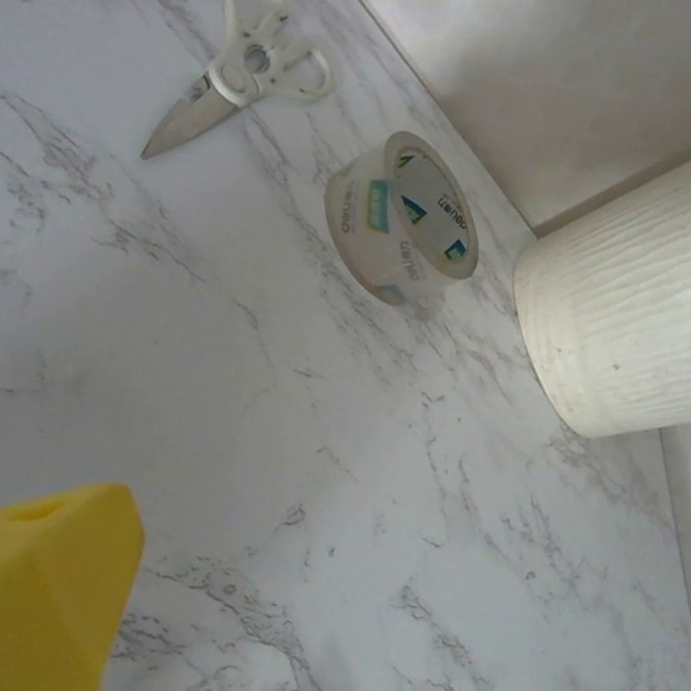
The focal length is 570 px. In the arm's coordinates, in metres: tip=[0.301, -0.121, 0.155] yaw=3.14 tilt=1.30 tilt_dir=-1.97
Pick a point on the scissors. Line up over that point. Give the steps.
Scissors: pixel (254, 74)
Where the gripper would land: (31, 592)
Gap right in the picture ≈ 0.014 m
Gap up in the picture ≈ 0.272 m
Picture right, in the arm's axes = (cos(yaw), sin(yaw)) = (cos(3.14), sin(3.14)) = (-1.000, 0.002)
Picture up, in the arm's axes = (-sin(yaw), cos(yaw)) = (-0.002, -1.000)
Move = gap right × picture right + gap up × picture up = 0.014 × (-1.000, 0.002) + 0.272 × (-0.002, -1.000) = (-0.015, -0.272) m
Target = tip + move = (0.301, -0.121) + (-0.015, -0.272) = (0.286, -0.393) m
Distance to move = √((-0.015)² + (-0.272)²) = 0.272 m
Lined up already (within 0.02 m)? 0.272 ≥ 0.02, so no
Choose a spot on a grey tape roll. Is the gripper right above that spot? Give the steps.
Grey tape roll: pixel (399, 215)
Where the gripper would land: (31, 592)
Gap right in the picture ≈ 0.102 m
Gap up in the picture ≈ 0.210 m
Picture right, in the arm's axes = (cos(yaw), sin(yaw)) = (cos(3.14), sin(3.14)) = (-1.000, 0.002)
Picture up, in the arm's axes = (-sin(yaw), cos(yaw)) = (-0.002, -1.000)
Move = gap right × picture right + gap up × picture up = 0.102 × (-1.000, 0.002) + 0.210 × (-0.002, -1.000) = (-0.102, -0.210) m
Target = tip + move = (0.301, -0.121) + (-0.102, -0.210) = (0.199, -0.331) m
Distance to move = √((-0.102)² + (-0.210)²) = 0.233 m
Lined up (within 0.02 m)? 0.233 ≥ 0.02, so no
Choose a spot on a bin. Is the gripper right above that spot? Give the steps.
Bin: pixel (653, 327)
Where the gripper would land: (31, 592)
Gap right in the picture ≈ 0.345 m
Gap up in the picture ≈ 0.240 m
Picture right, in the arm's axes = (cos(yaw), sin(yaw)) = (cos(3.14), sin(3.14)) = (-1.000, 0.002)
Picture up, in the arm's axes = (-sin(yaw), cos(yaw)) = (-0.002, -1.000)
Move = gap right × picture right + gap up × picture up = 0.345 × (-1.000, 0.002) + 0.240 × (-0.002, -1.000) = (-0.345, -0.239) m
Target = tip + move = (0.301, -0.121) + (-0.345, -0.239) = (-0.044, -0.360) m
Distance to move = √((-0.345)² + (-0.239)²) = 0.420 m
Lined up (within 0.02 m)? 0.420 ≥ 0.02, so no
